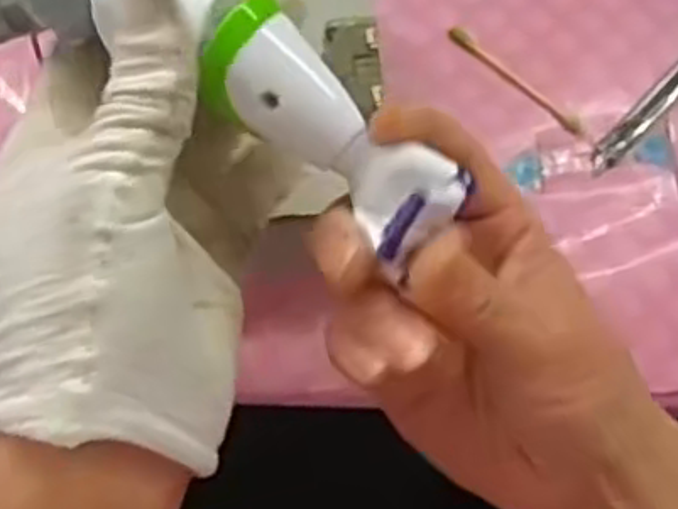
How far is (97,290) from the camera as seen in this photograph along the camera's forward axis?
244mm

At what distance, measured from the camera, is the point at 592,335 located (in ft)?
0.993

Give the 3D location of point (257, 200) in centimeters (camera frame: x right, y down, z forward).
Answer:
(-2.3, -1.6, 30.5)

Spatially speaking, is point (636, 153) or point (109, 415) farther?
point (636, 153)

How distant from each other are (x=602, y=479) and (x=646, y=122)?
19.1 cm

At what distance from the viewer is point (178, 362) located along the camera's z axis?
26.1cm

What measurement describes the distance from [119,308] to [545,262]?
129 millimetres

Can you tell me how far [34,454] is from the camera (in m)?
0.246

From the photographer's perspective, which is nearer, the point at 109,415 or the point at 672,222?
the point at 109,415

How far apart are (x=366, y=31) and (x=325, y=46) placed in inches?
0.64

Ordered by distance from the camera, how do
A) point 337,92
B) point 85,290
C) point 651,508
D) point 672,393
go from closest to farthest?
point 85,290 < point 337,92 < point 651,508 < point 672,393

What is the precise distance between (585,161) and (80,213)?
0.841 ft

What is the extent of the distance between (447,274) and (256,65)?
0.071 m

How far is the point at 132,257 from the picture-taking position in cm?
25.1

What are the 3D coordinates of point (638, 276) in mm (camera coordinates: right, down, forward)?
(117, 9, 421)

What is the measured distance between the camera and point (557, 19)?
1.540 feet

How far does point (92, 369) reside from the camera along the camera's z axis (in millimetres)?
243

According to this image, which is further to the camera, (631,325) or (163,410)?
(631,325)

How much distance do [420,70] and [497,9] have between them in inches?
1.86

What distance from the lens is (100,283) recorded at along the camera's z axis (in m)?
0.245

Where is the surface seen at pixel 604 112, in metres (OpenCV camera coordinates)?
(0.112, -0.060, 0.449)

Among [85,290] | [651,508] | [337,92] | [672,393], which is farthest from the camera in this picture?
[672,393]

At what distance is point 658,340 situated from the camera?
413 mm
